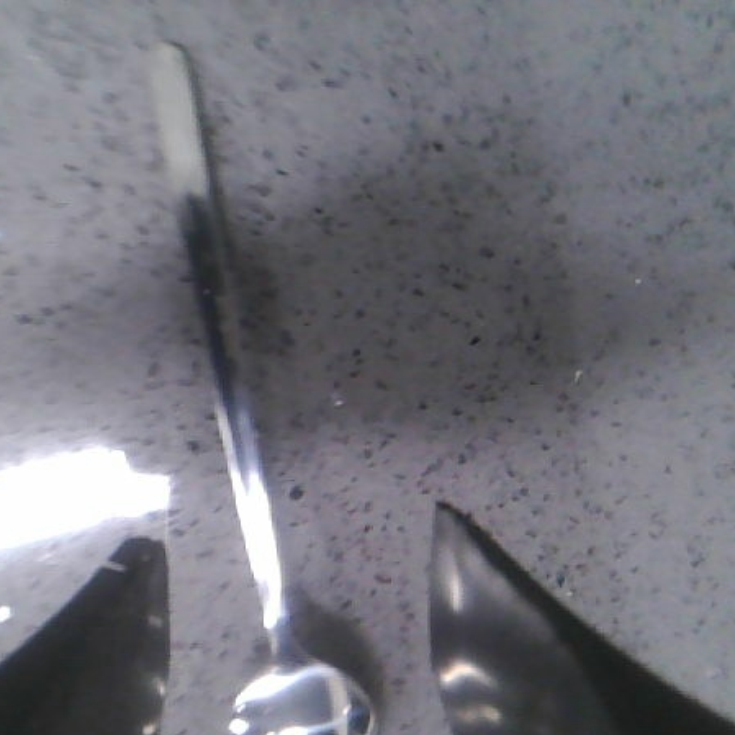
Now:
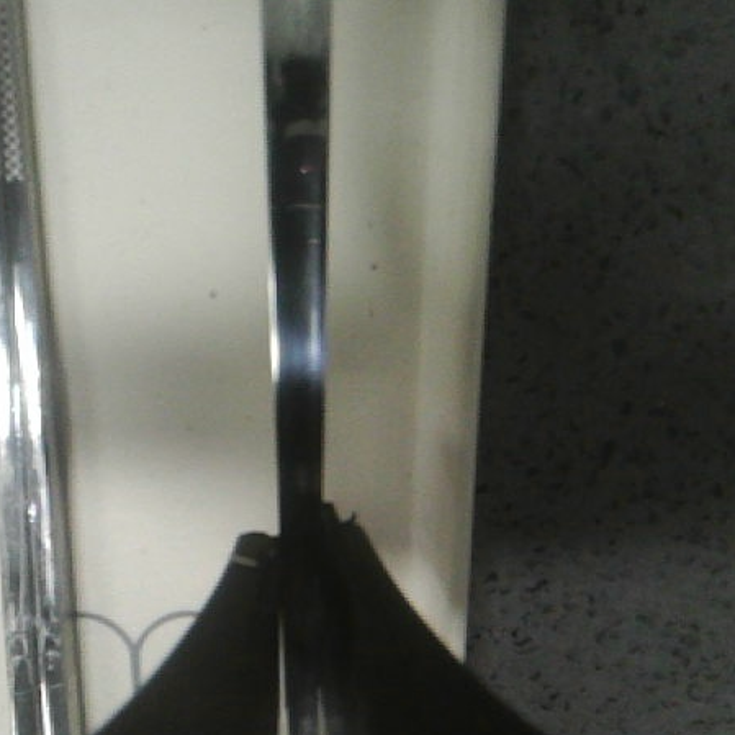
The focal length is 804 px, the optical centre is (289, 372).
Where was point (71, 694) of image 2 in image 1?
out of view
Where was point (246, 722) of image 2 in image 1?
on the gripper
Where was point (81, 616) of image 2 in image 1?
out of view
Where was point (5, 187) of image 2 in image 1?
out of view
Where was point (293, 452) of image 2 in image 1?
moved
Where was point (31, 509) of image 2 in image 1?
out of view
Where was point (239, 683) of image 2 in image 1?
on the gripper
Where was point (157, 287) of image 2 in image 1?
out of view
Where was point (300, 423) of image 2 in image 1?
moved
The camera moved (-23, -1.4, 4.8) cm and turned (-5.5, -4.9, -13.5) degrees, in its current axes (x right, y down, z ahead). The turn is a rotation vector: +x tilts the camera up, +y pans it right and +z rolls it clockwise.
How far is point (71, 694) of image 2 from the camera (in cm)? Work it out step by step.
Match in image 1: out of view, so can't triangulate
Estimated depth ≈ 16.4 cm
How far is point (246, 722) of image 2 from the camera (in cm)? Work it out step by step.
Match in image 1: it moves with the camera, so can't triangulate
Estimated depth ≈ 7.0 cm
